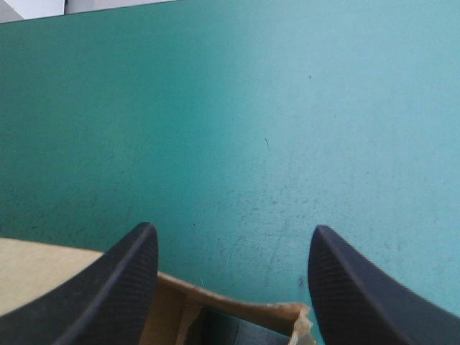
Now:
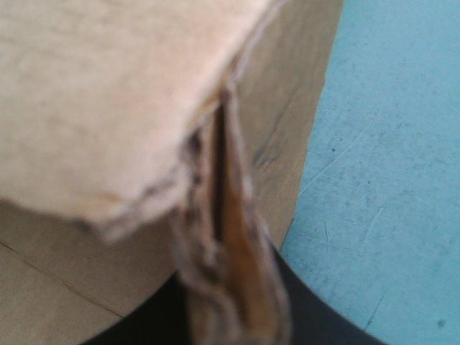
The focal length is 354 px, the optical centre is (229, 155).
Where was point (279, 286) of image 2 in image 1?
on the gripper
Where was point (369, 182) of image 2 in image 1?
[217, 246]
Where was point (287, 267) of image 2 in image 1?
on the gripper
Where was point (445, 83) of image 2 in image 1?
[244, 164]
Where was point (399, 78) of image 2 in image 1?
[218, 170]
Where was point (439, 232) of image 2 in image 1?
[260, 263]
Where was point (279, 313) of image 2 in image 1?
on the gripper
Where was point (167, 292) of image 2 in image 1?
on the gripper
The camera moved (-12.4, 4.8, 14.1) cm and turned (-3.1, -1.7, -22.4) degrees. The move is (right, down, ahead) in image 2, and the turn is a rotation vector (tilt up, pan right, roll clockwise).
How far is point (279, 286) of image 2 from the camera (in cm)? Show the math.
Same point in image 1: it moves with the camera, so can't triangulate
Estimated depth: about 8.1 cm
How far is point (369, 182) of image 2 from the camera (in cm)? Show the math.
Same point in image 1: (217, 246)
Lens distortion: small
Corrected for the turn = (217, 246) rotated by (3.1, 1.7, 22.4) degrees = (198, 217)
Parallax in x = 198 - 369 = -171 px
Pixels from centre = 198 - 229 = -31 px
Depth = (focal length * move right - pixels from centre * move ahead) / parallax = (354 * (-12.4) - (-31) * 14.1) / (-171) = (-4389.6 - (-437.1)) / (-171) = -3952.5 / (-171) = 23.1 cm
